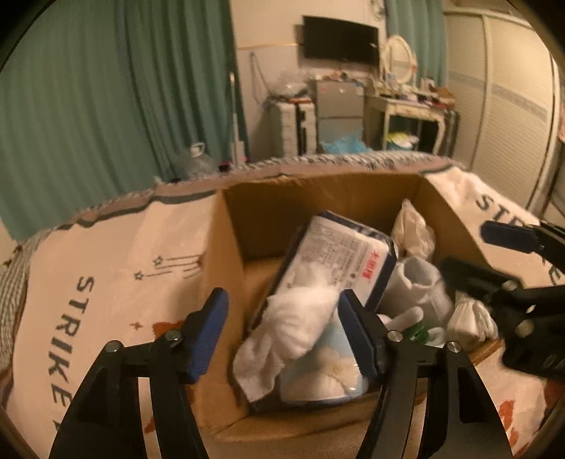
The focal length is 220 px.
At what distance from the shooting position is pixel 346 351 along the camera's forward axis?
0.113m

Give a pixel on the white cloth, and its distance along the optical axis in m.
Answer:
(292, 324), 0.099 m

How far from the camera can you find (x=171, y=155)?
68.78 inches

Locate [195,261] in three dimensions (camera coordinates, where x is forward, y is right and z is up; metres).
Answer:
(0.272, -0.112, -0.032)

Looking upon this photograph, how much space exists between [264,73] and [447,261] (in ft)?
6.199

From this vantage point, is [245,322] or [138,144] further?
[138,144]

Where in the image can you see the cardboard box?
(226, 268)

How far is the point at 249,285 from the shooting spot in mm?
231

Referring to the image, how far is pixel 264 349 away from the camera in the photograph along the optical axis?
0.102 metres

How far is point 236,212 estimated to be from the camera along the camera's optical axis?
19.9cm

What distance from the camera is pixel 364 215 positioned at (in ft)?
0.740

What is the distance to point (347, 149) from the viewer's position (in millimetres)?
1285

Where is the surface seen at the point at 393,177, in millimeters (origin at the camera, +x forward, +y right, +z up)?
(196, 117, 62)

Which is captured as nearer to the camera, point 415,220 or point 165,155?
point 415,220

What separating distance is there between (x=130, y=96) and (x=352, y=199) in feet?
6.574

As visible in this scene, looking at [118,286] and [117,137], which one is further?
[117,137]

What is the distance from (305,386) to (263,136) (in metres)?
1.963

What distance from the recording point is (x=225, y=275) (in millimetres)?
157

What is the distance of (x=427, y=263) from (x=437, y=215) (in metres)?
0.060
